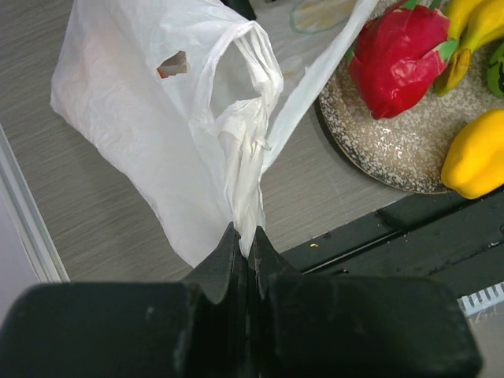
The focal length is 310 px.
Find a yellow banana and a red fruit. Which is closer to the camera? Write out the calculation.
Yellow banana: at (485, 25), depth ≈ 32.3 cm
Red fruit: at (402, 50), depth ≈ 29.2 cm
Compare the depths: 29.2 < 32.3
Closer to the camera: red fruit
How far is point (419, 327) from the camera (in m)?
0.03
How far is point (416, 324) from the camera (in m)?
0.03
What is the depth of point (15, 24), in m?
0.40
